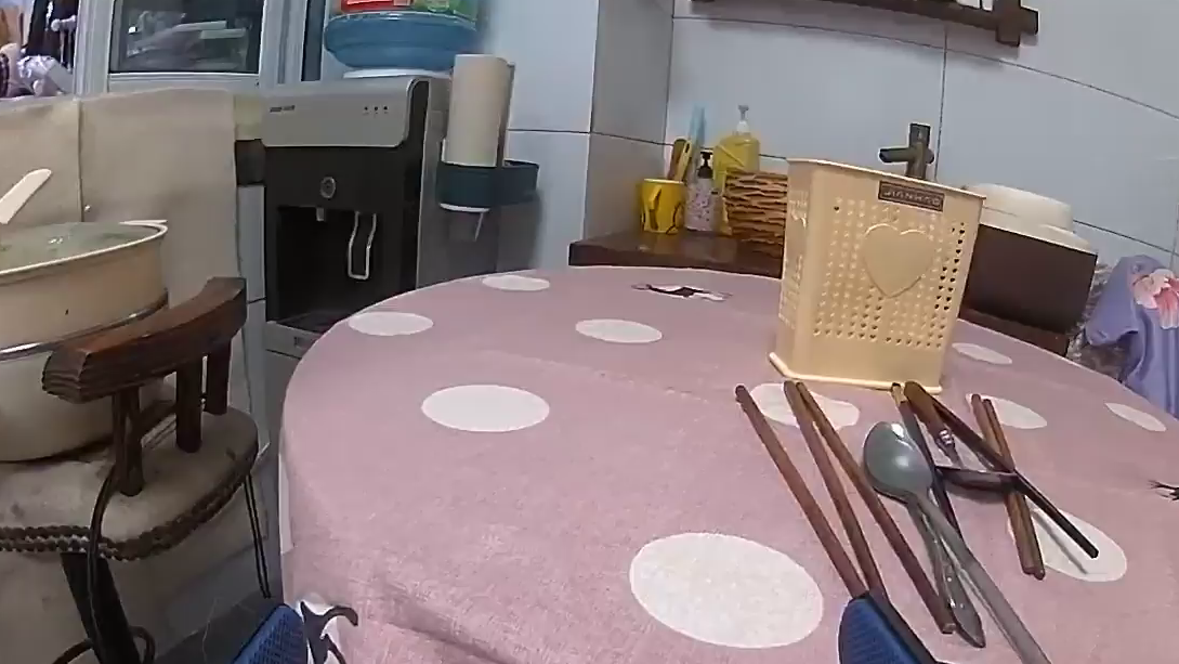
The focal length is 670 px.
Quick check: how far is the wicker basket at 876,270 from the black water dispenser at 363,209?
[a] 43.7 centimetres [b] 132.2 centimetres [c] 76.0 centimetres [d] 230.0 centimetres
c
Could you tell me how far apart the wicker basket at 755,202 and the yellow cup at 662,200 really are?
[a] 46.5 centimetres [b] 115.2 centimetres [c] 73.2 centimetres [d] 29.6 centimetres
d
